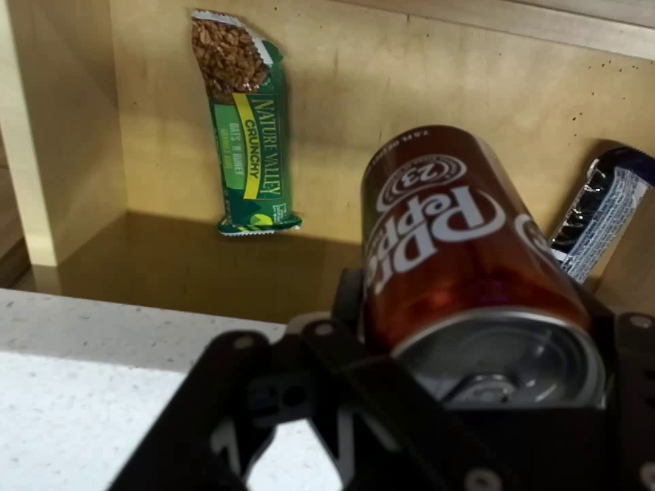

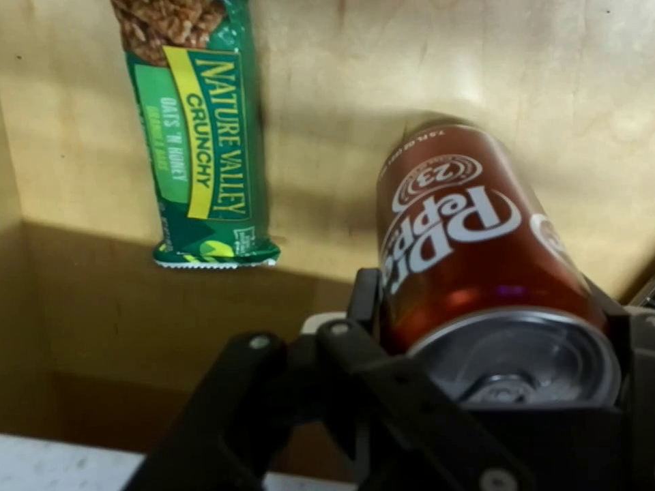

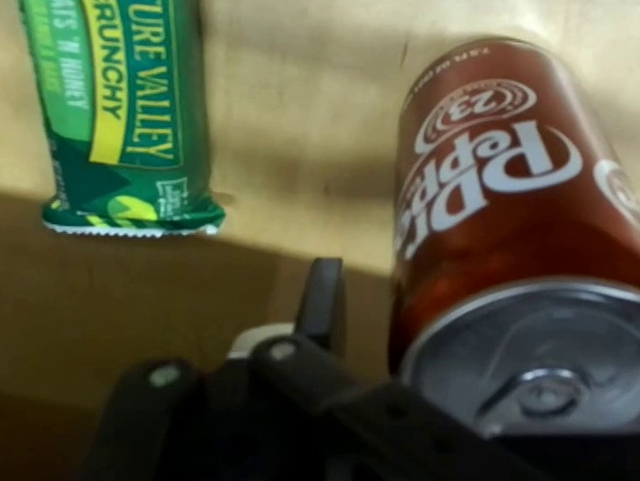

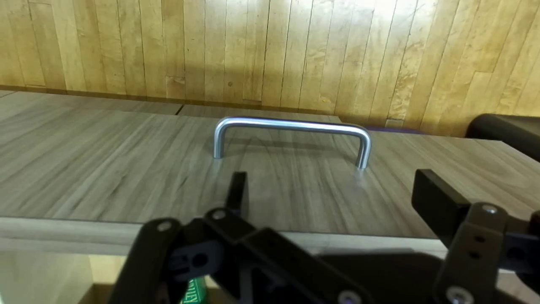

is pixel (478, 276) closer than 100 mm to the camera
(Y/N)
Y
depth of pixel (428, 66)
Approximately 931 mm.
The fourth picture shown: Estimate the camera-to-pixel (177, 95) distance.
Roughly 935 mm.
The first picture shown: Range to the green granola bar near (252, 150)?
The green granola bar near (252, 150) sits about 292 mm away.
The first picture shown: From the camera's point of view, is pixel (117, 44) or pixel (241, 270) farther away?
I'd go with pixel (241, 270).
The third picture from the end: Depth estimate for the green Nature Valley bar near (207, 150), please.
Approximately 186 mm.
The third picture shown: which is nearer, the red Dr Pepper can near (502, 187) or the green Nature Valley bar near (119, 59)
The red Dr Pepper can is closer.
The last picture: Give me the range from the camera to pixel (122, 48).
Estimated at 875 mm.
